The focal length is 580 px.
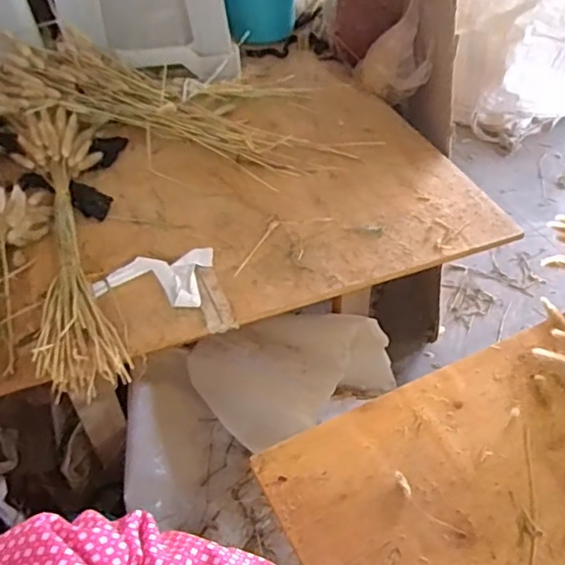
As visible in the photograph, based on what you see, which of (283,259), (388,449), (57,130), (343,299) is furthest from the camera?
(343,299)

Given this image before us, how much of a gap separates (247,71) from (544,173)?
1.279 m

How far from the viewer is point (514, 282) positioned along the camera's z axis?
5.315 feet

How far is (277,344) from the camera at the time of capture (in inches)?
46.77

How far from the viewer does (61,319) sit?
69.6 cm

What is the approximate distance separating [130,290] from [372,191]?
16.01 inches

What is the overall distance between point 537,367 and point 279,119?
69.1cm

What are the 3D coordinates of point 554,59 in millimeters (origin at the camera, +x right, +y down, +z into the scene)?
(1021, -815, 2113)

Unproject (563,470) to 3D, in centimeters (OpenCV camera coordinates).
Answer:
(29.4, 19.5, 54.4)

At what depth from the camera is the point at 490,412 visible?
60.7cm

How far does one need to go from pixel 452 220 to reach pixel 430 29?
1.199 feet

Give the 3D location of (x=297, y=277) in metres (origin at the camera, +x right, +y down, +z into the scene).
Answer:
(0.028, -0.001, 0.802)

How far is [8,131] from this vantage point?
106.1 cm

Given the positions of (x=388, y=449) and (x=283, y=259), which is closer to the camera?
(x=388, y=449)

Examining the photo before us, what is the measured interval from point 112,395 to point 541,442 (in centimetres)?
78.6

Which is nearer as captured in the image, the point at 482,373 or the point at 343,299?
the point at 482,373

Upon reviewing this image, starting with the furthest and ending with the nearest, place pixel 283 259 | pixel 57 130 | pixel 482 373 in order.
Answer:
pixel 57 130, pixel 283 259, pixel 482 373

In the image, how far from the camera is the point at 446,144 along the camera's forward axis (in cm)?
102.2

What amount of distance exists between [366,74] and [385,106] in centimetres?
8.5

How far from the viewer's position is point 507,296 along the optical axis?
5.094 feet

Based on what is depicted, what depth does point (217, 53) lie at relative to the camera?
3.974 ft

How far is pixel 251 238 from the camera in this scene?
86.3 cm

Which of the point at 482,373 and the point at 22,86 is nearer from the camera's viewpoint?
the point at 482,373
